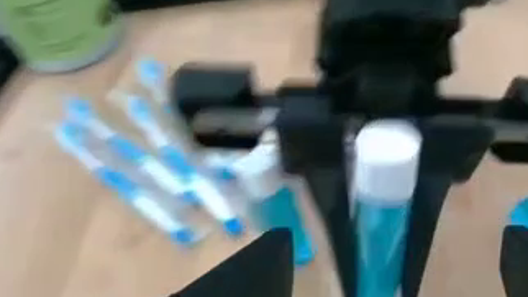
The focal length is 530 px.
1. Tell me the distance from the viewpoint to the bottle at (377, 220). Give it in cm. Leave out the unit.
18.7
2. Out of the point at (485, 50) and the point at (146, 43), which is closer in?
point at (485, 50)
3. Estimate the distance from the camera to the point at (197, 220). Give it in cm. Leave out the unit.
39.4
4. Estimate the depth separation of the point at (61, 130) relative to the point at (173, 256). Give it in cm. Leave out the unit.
11.0
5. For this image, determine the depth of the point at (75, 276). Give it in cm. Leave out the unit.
38.7
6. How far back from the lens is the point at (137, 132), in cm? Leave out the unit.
47.5
